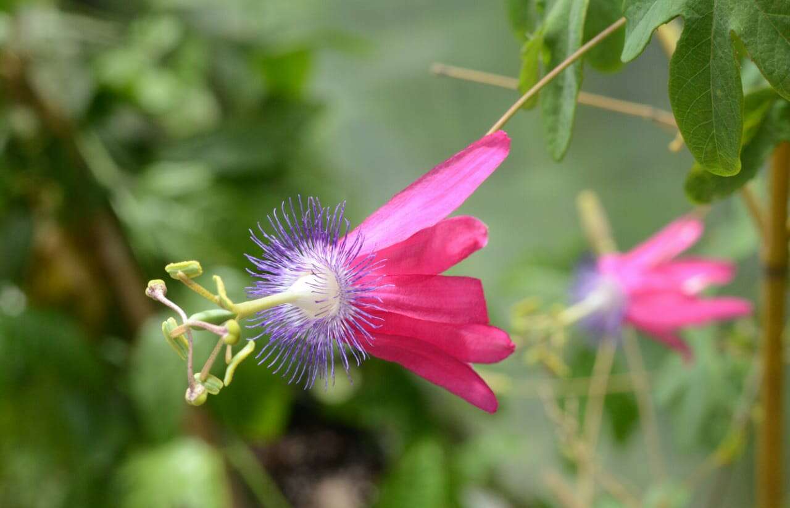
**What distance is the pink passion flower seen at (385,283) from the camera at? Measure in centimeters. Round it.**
24 cm

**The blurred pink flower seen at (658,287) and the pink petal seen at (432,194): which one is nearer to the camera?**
the pink petal

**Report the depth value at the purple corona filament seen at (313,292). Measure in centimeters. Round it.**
24 cm

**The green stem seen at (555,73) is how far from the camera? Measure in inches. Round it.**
9 in

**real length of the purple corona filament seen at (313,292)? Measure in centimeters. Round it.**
4 cm

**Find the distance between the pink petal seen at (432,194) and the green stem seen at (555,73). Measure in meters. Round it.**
0.04 m

